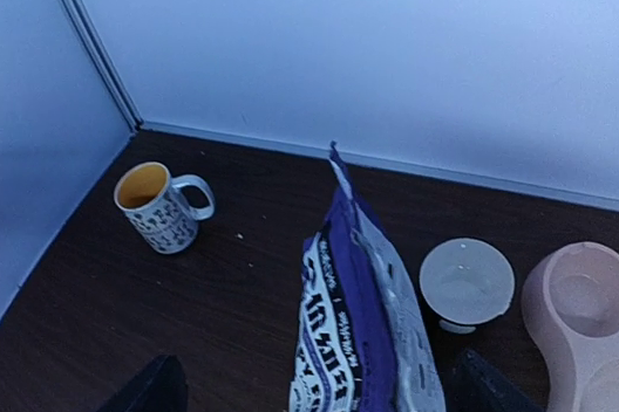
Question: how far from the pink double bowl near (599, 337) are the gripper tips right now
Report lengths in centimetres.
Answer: That's about 42.8 centimetres.

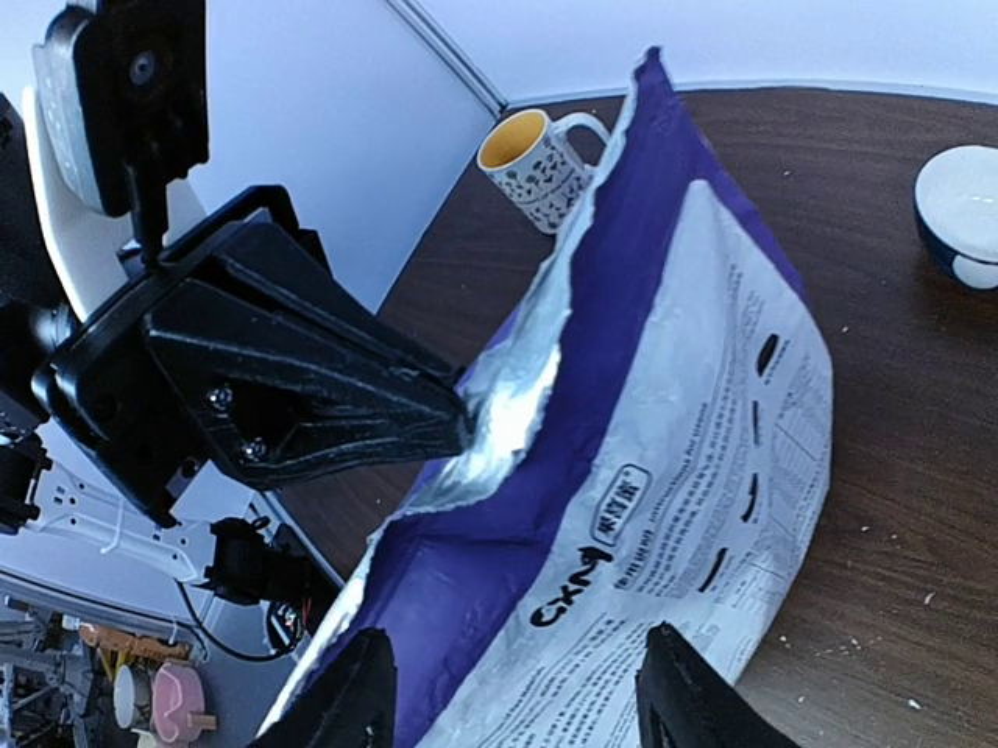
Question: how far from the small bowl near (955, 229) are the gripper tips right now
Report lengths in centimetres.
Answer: That's about 40.1 centimetres.

